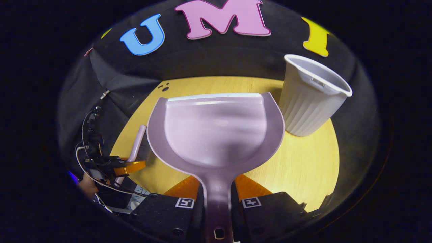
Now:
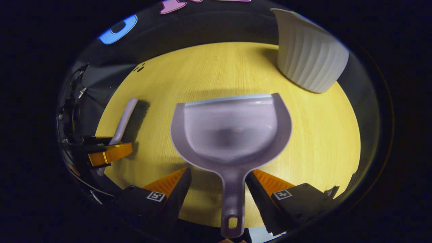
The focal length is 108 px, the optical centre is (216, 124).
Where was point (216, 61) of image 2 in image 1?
hidden
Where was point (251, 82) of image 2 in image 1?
hidden
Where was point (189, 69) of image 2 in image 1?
hidden
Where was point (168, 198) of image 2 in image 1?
on the gripper
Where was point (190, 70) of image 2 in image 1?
hidden
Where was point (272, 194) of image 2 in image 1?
on the gripper
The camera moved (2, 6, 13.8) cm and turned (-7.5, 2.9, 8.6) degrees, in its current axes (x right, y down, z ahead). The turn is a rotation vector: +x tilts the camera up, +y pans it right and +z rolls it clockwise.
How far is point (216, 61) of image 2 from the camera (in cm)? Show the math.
Same point in image 1: hidden, so can't triangulate
Depth by eye ≈ 31.2 cm
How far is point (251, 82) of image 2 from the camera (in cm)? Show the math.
Same point in image 1: hidden, so can't triangulate
Depth by eye ≈ 26.7 cm
